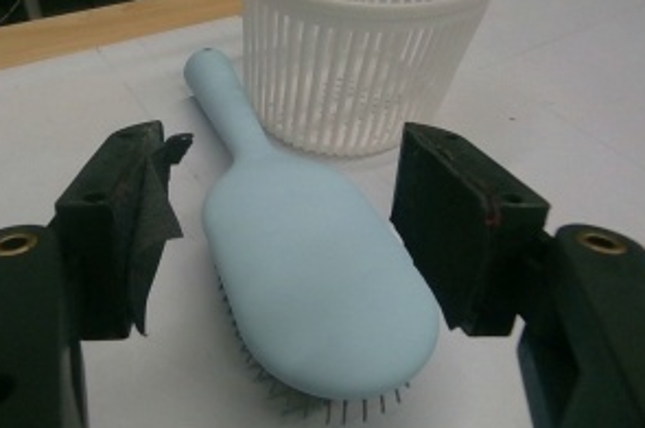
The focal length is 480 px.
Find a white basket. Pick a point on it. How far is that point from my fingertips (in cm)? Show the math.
Where the fingertips would meet: at (279, 169), depth: about 10.8 cm
White basket: at (379, 64), depth: about 22.4 cm
Forward = object depth - fingertip depth = 22.4 - 10.8 = 11.6 cm
Right of the fingertips: about 5.2 cm
Down from the fingertips: about -5.5 cm
Straight-line distance = sqrt(forward^2 + right^2 + down^2) = sqrt(11.6^2 + 5.2^2 + (-5.5)^2) = 13.9 cm
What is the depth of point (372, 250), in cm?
17.9
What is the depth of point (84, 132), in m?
0.28
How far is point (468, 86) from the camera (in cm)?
34.2
